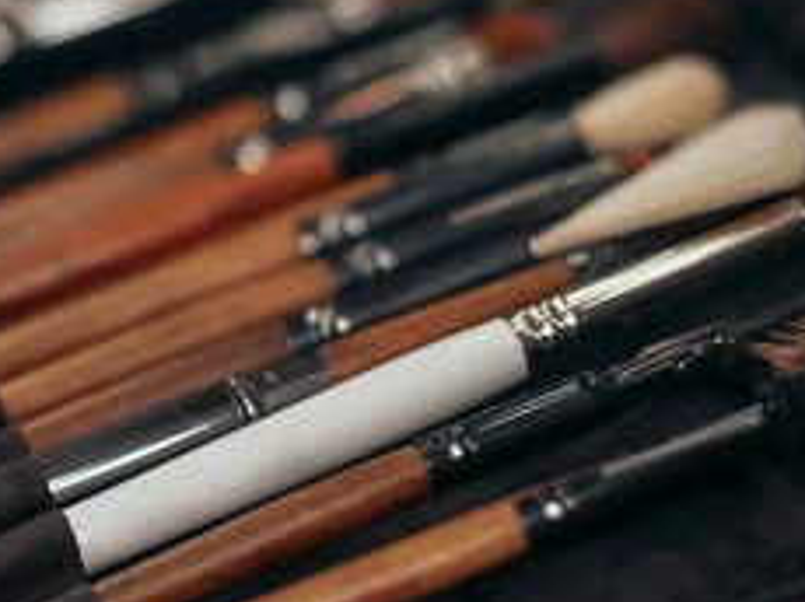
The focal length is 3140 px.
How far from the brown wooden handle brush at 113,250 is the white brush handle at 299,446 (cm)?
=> 4.4 cm
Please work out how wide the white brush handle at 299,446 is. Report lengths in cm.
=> 0.8 cm
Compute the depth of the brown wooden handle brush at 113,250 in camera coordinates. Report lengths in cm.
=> 36.4 cm
